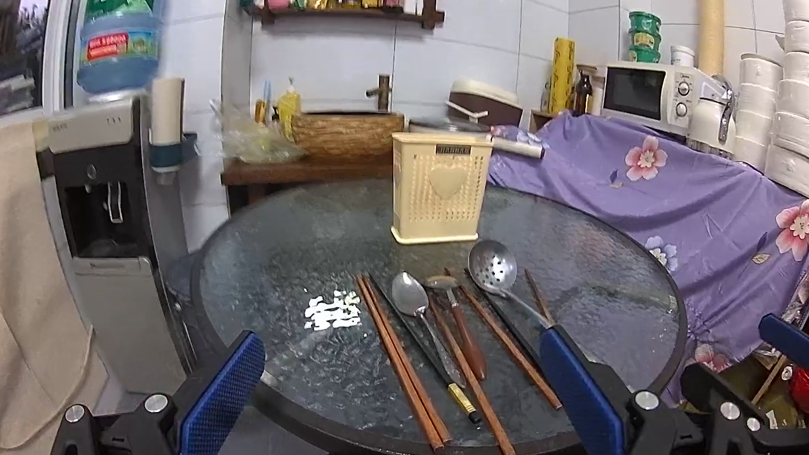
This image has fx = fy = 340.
the cream perforated plastic utensil holder seen at (439, 171) width = 14 cm.
farther object (the microwave seen at (654, 96) | the wooden chopstick seen at (483, 403)) = The microwave.
